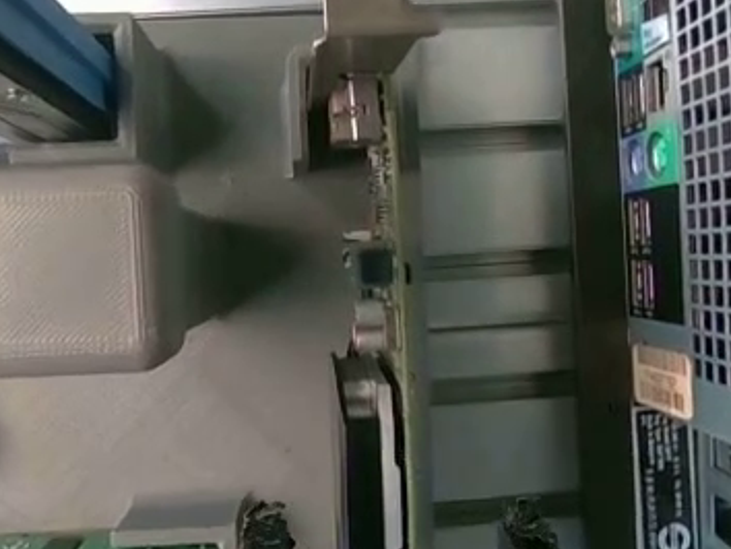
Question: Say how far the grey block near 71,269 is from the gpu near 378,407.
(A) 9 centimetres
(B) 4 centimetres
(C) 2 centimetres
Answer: A

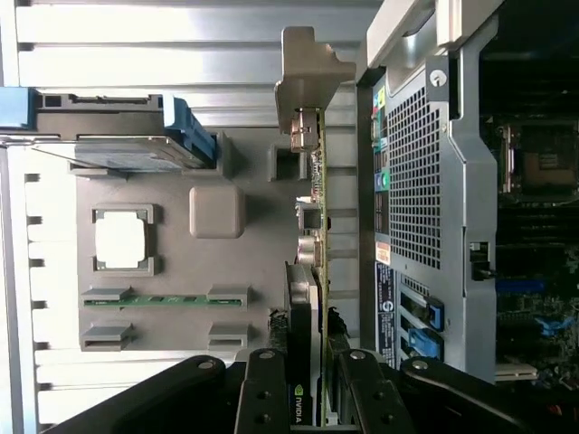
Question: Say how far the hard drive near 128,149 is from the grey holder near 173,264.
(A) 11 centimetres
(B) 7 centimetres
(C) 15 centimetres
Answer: C

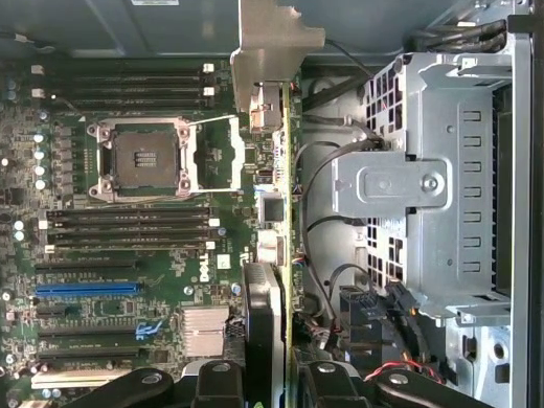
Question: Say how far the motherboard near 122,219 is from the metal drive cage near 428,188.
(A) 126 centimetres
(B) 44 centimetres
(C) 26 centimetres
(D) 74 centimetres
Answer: C

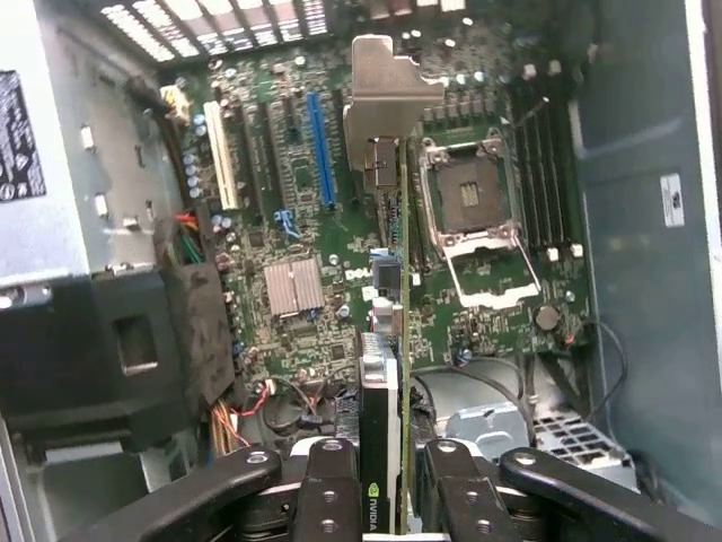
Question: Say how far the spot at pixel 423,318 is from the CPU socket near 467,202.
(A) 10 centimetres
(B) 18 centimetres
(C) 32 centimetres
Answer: A

